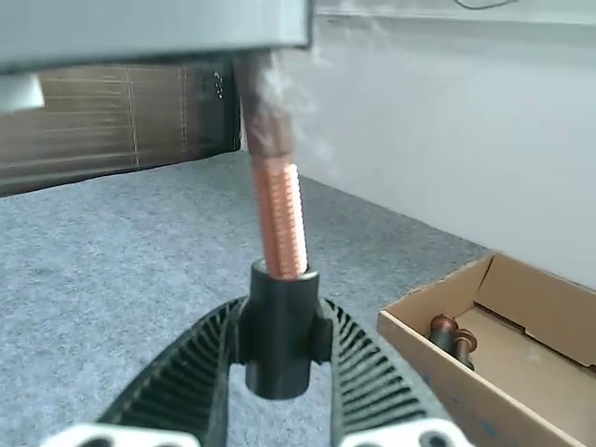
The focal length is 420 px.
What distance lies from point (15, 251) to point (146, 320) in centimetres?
19.3

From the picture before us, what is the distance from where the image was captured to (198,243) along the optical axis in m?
0.467

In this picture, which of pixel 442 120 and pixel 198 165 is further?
pixel 198 165

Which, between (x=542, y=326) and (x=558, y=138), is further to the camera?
(x=558, y=138)

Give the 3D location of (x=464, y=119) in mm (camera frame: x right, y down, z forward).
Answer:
(179, -120, 484)

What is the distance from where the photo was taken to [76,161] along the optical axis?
0.630 m

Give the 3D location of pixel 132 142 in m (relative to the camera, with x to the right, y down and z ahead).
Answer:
(-0.281, -0.131, 0.675)

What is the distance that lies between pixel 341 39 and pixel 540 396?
19.07 inches

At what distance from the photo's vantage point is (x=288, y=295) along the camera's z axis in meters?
0.103

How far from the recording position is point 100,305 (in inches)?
14.06

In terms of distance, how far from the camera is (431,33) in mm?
486

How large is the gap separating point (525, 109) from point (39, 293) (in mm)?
498

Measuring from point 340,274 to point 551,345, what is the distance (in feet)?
0.623

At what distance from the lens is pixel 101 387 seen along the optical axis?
279 mm

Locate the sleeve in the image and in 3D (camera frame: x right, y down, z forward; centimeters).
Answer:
[277,349], at (-0.8, 3.2, 10.6)

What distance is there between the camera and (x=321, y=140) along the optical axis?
64.9 centimetres

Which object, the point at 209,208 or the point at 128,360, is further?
the point at 209,208

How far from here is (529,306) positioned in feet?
1.137
